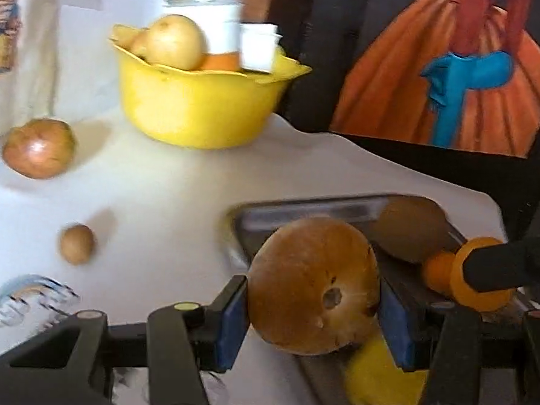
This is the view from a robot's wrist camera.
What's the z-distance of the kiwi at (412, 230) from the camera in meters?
0.338

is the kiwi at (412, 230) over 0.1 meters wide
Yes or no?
no

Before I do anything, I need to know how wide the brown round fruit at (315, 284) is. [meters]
0.042

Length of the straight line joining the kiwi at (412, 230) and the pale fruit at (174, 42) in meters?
0.249

